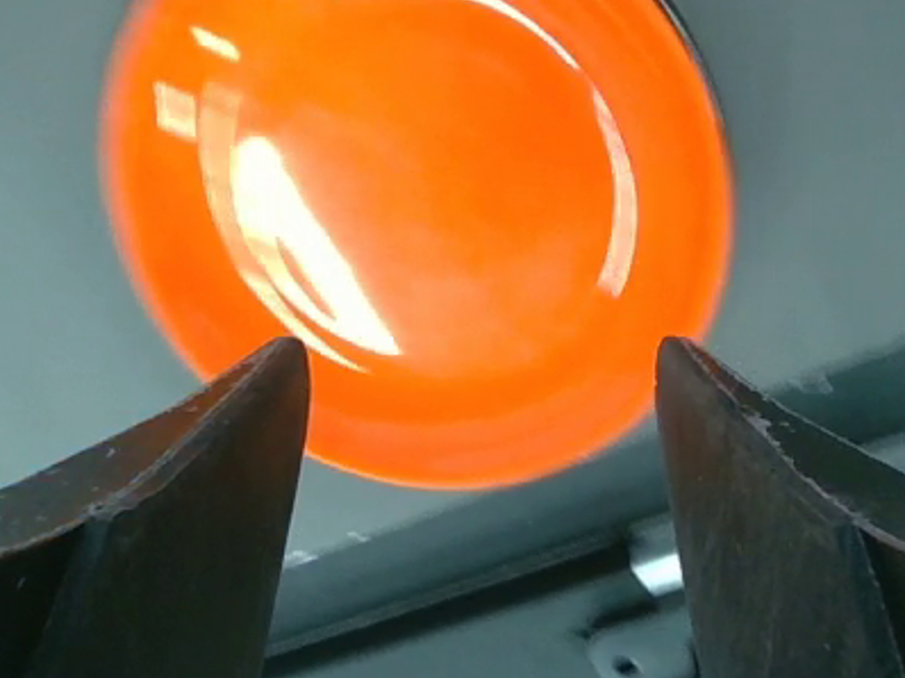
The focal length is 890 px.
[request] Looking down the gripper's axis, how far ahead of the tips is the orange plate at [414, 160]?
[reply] 0.080 meters along the approach axis.
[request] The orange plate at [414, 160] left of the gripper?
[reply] yep
